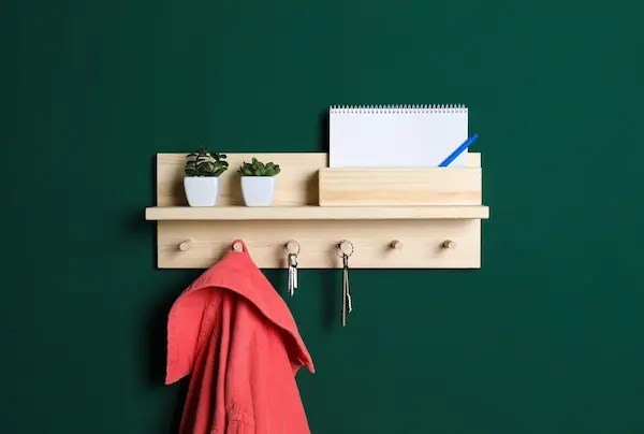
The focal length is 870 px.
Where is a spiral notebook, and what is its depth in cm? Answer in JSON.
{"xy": [396, 135], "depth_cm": 134.2}
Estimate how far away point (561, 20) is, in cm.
135.9
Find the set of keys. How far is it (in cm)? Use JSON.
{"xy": [346, 288], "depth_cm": 133.3}
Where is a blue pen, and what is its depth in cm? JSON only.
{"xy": [458, 152], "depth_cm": 132.9}
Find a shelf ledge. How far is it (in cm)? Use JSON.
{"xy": [319, 212], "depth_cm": 127.3}
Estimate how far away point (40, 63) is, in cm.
138.2
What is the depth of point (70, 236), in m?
1.385
